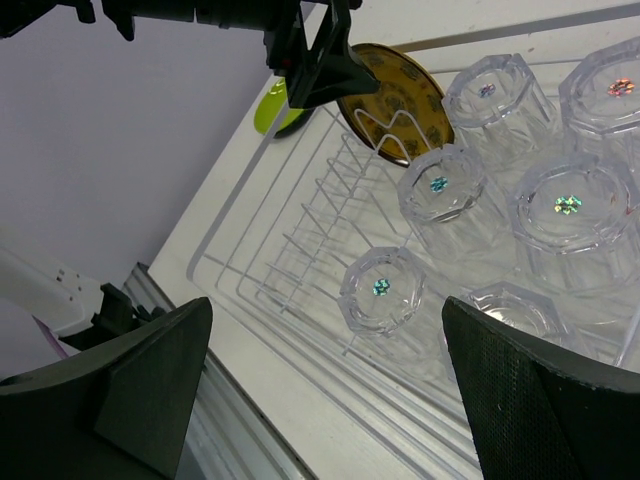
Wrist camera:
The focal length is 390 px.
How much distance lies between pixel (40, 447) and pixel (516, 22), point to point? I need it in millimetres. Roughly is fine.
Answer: 557 millimetres
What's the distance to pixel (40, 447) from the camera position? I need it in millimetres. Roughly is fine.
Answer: 61 millimetres
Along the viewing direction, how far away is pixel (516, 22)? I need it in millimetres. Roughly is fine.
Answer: 453 millimetres
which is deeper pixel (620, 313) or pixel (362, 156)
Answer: pixel (362, 156)
